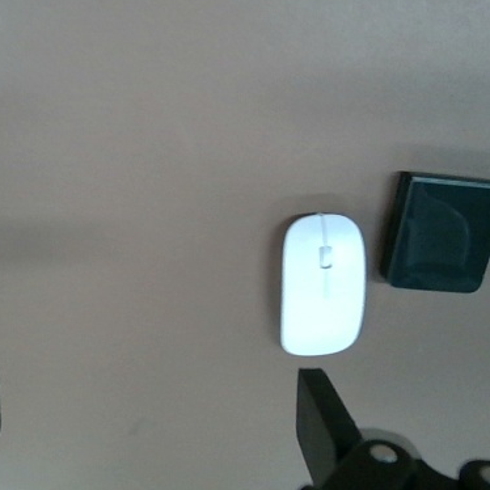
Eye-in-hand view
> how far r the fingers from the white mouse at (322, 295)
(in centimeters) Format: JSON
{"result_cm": 22}
